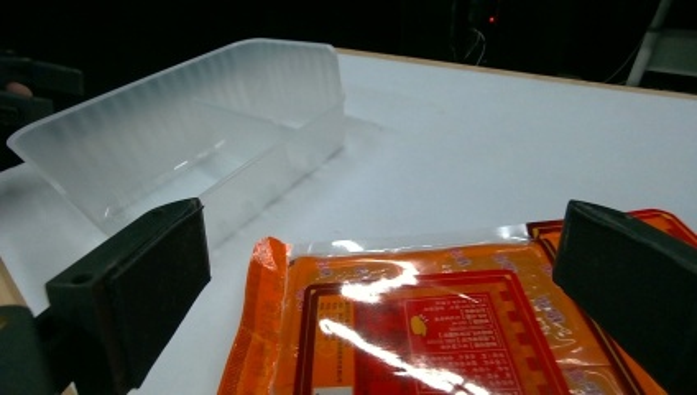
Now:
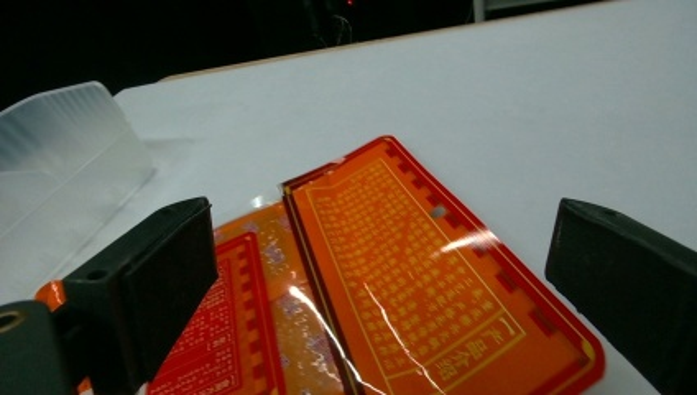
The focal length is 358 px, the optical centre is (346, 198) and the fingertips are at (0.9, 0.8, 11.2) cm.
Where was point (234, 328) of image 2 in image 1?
[520, 387]
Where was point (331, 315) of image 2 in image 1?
out of view
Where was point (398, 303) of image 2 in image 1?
out of view
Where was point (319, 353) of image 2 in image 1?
out of view
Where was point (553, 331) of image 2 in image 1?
out of view
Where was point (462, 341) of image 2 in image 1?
out of view
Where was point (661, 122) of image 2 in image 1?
out of view
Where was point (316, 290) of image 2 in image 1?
[625, 381]
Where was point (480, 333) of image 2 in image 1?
out of view
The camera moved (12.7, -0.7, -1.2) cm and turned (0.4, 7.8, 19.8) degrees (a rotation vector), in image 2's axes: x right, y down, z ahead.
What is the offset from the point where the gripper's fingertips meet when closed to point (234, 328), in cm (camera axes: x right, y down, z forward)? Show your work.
Same point in image 1: (520, 387)
Lens distortion: small
With the camera's turn undone = (520, 387) rotated by (-0.4, -7.8, -19.8) degrees = (514, 320)
Disparity in x = 514 − 234 = 280 px
Pixels from centre = 514 − 346 = 168 px
Depth = (focal length × move right − pixels from centre × move ahead) / disparity = (358 × 12.7 − 168 × (-1.2)) / 280 = (4546.6 − (-201.6)) / 280 = 4748.2 / 280 = 17.0 cm
Right of the camera = (x − centre x) × depth / focal length = (234 − 346) × 17.0 / 358 = -5.3 cm
Down from the camera = (y − centre y) × depth / focal length = (328 − 198) × 17.0 / 358 = 6.2 cm
Offset = (right, down, depth) − fingertips = (-5.3, 6.2, 17.0) − (0.9, 0.8, 11.2) = (-6.2, 5.4, 5.8) cm
Would the fingertips close on that exact spot? no
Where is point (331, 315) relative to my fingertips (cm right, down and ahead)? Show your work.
Same point in image 1: out of view, so can't triangulate
Depth by eye ≈ 16.0 cm
Right of the camera = (x − centre x) × depth / focal length = (331 − 346) × 16.0 / 358 = -0.7 cm
Down from the camera = (y − centre y) × depth / focal length = (315 − 198) × 16.0 / 358 = 5.2 cm
Offset = (right, down, depth) − fingertips = (-0.7, 5.2, 16.0) − (0.9, 0.8, 11.2) = (-1.6, 4.4, 4.8) cm
Would the fingertips close on that exact spot? no
